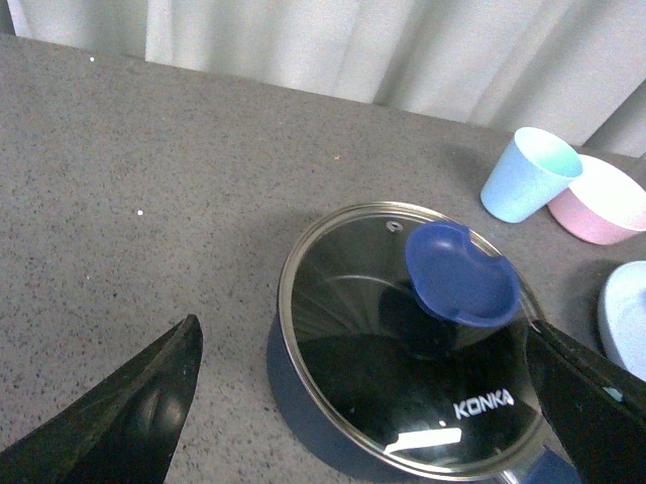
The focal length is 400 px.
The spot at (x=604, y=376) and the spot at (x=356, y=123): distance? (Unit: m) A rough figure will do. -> 0.45
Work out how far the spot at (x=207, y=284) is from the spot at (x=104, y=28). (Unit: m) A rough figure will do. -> 0.34
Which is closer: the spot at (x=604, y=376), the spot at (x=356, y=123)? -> spot at (x=604, y=376)
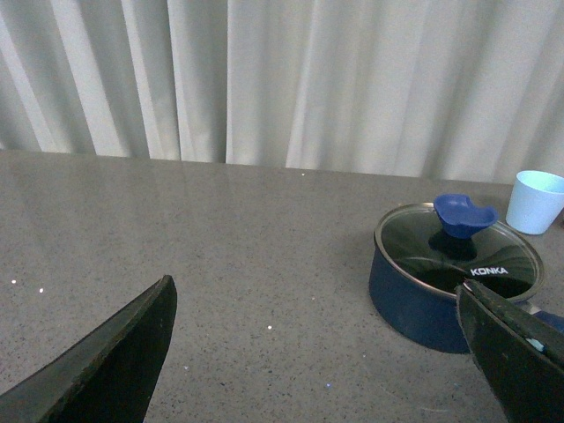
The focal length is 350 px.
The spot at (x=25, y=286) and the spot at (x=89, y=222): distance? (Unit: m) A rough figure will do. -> 0.15
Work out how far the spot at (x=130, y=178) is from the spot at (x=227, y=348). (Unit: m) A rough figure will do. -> 0.48
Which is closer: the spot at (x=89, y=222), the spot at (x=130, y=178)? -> spot at (x=89, y=222)
